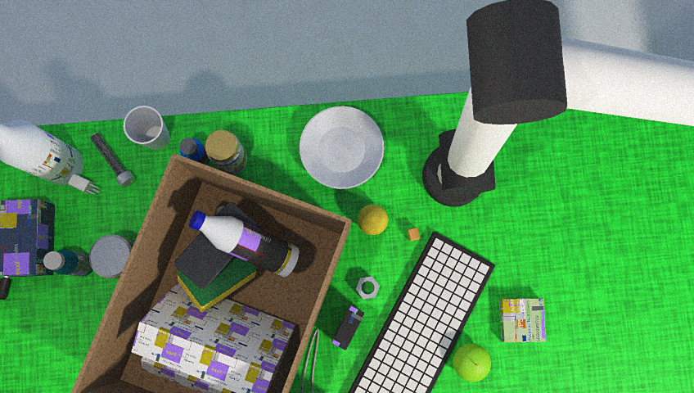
What is the distance between the camera and the box near column 214, row 341? Use cm. Roughly is fine. Format: JSON
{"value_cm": 107}
What is the distance between the camera and the nut near column 372, row 282? Use cm. Roughly is fine. Format: JSON
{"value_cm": 122}
What is the distance between the camera and the spot at pixel column 0, row 227? Use cm. Roughly is fine. Format: JSON
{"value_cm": 117}
What is the distance between the camera and the bottle near column 194, row 151? Use cm. Roughly is fine. Format: JSON
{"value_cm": 118}
What is the distance between the camera and the spot at pixel column 345, row 95? Use cm. Roughly is fine. Format: JSON
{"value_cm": 203}
What is the distance between the camera and the spot at pixel column 448, row 306? Use cm. Roughly is fine. Format: JSON
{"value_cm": 122}
Is the spot at pixel column 227, row 133 more remote from the camera than the spot at pixel column 0, row 20? Format: JSON
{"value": false}
The spot at pixel column 46, row 120 is how far from the camera? Use cm. Roughly is fine. Format: JSON
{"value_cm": 200}
